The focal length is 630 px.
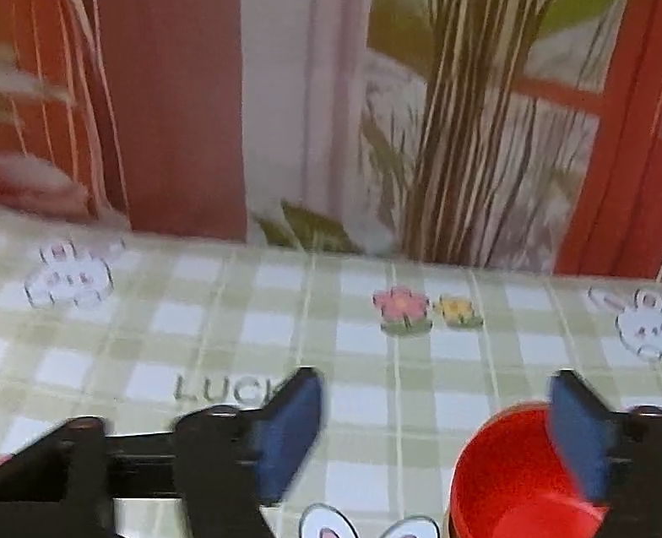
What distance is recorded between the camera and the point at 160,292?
445mm

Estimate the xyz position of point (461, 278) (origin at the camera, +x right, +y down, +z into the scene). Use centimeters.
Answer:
(9.8, 0.7, 47.1)

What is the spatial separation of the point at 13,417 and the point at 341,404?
0.202m

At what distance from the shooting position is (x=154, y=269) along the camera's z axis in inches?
18.31

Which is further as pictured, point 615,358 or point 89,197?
point 89,197

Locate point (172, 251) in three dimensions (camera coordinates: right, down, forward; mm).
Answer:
(-123, -12, 483)

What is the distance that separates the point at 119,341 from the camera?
0.404 metres

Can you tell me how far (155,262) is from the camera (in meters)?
0.472

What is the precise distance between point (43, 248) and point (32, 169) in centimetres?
7.5

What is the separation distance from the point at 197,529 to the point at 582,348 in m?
0.395

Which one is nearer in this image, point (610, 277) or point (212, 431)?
point (212, 431)

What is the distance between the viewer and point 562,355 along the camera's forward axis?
16.06 inches

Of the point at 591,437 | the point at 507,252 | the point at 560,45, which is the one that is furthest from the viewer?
the point at 507,252

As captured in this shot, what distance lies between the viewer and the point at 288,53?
415mm

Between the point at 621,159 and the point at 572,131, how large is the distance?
0.156 feet

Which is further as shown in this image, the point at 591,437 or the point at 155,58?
the point at 155,58

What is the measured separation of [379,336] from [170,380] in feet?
0.456

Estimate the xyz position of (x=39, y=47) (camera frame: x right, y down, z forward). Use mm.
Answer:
(-221, -156, 415)

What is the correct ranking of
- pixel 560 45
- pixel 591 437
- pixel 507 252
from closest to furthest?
pixel 591 437, pixel 560 45, pixel 507 252

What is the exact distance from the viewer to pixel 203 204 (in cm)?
51.1

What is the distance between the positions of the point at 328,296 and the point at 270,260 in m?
0.058

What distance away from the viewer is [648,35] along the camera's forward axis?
14.69 inches

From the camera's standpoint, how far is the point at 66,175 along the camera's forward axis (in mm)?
502
